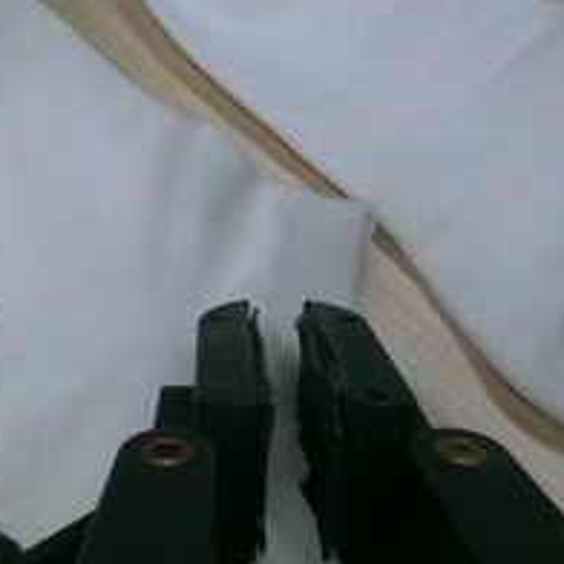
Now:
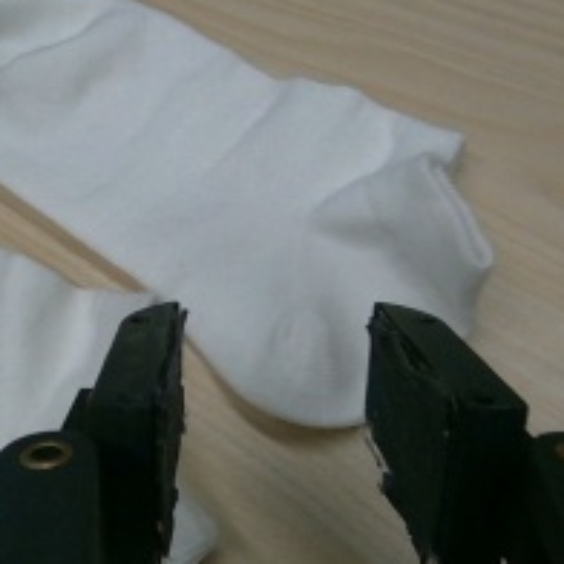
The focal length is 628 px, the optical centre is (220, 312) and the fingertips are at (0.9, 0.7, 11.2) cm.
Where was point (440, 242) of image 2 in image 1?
out of view
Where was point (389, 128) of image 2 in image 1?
out of view
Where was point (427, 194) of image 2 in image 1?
out of view
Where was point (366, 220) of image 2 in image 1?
out of view
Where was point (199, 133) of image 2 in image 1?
[452, 50]
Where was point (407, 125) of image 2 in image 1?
out of view
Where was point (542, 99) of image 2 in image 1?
out of view
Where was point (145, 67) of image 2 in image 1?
out of view
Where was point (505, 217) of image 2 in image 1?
out of view
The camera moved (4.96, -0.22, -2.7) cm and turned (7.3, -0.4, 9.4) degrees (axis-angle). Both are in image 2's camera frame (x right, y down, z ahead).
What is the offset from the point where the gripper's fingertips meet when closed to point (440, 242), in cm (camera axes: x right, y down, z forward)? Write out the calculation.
Match in image 1: out of view, so can't triangulate
Depth ≈ 13.9 cm
Right of the camera = (x − centre x) × depth ÷ focal length = (440 − 220) × 13.9 ÷ 628 = 4.9 cm
Down from the camera = (y − centre y) × depth ÷ focal length = (242 − 312) × 13.9 ÷ 628 = -1.5 cm
Offset = (right, down, depth) − fingertips = (4.9, -1.5, 13.9) − (0.9, 0.7, 11.2) = (4.0, -2.2, 2.7) cm
Between the fingers? no
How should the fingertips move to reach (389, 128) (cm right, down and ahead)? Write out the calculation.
Match in image 1: out of view, so can't triangulate
Depth ≈ 17.1 cm
Right of the camera = (x − centre x) × depth ÷ focal length = (389 − 220) × 17.1 ÷ 628 = 4.6 cm
Down from the camera = (y − centre y) × depth ÷ focal length = (128 − 312) × 17.1 ÷ 628 = -5.0 cm
Offset = (right, down, depth) − fingertips = (4.6, -5.0, 17.1) − (0.9, 0.7, 11.2) = (3.7, -5.7, 5.9) cm
Between the fingers? no
